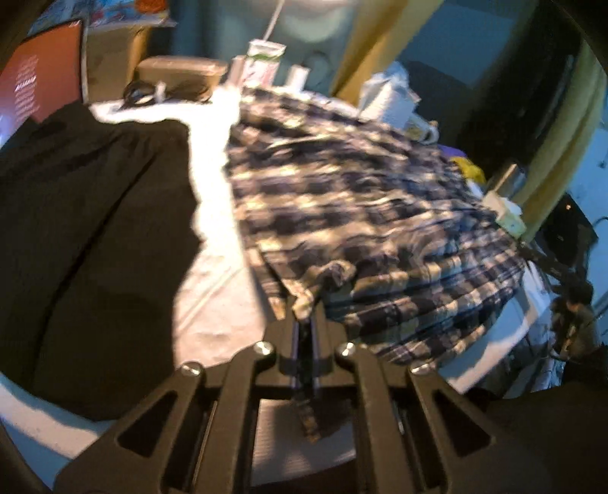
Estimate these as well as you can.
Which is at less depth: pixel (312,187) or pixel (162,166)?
pixel (162,166)
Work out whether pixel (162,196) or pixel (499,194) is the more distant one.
pixel (499,194)
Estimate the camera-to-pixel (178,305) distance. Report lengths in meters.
0.11
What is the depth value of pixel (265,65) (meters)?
0.34
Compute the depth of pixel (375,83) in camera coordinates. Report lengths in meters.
0.41
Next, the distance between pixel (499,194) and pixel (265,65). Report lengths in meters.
0.65
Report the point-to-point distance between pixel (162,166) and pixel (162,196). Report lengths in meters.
0.03
